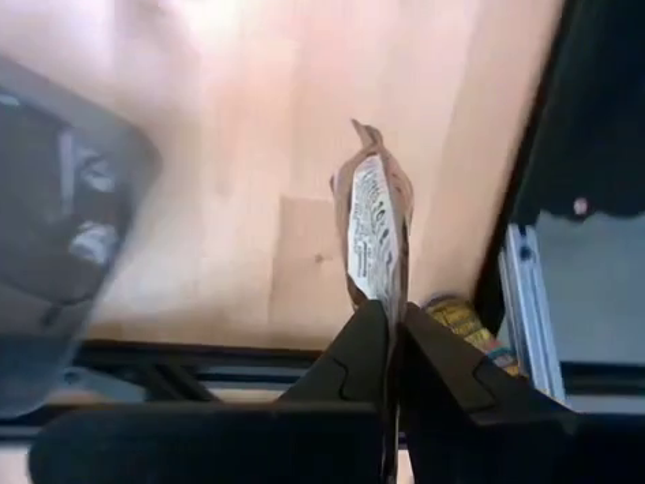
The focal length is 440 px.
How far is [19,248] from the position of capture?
10.25 inches

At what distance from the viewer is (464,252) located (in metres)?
0.297

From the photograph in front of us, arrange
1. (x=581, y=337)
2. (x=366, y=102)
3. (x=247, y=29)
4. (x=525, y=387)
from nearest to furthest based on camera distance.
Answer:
(x=525, y=387), (x=247, y=29), (x=366, y=102), (x=581, y=337)

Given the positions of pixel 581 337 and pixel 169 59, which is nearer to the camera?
pixel 169 59

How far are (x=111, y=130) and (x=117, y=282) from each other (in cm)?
9.4

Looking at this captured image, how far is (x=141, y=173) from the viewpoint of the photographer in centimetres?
25.2

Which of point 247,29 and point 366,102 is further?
point 366,102

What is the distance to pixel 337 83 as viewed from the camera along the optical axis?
244mm

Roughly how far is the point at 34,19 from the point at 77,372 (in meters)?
0.193

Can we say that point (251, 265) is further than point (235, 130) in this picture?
Yes

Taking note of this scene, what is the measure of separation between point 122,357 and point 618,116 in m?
0.344

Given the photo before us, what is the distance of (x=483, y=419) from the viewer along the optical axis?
54 millimetres

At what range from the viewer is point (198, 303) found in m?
0.289

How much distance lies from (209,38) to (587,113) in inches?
8.86

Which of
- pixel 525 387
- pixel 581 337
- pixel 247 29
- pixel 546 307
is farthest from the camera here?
pixel 581 337

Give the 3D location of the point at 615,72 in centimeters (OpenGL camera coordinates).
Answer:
(17.5, 10.1, -25.6)

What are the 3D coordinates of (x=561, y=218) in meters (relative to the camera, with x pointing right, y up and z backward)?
(0.161, 0.016, -0.292)

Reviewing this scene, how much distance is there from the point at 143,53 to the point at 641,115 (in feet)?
0.968

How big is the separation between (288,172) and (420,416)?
20.1 centimetres

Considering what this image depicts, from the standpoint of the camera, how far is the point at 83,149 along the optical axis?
24.3 centimetres

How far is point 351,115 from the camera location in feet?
0.827

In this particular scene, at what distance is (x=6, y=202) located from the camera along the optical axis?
24.9cm

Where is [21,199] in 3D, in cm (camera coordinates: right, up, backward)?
(-16.8, 2.3, -24.9)
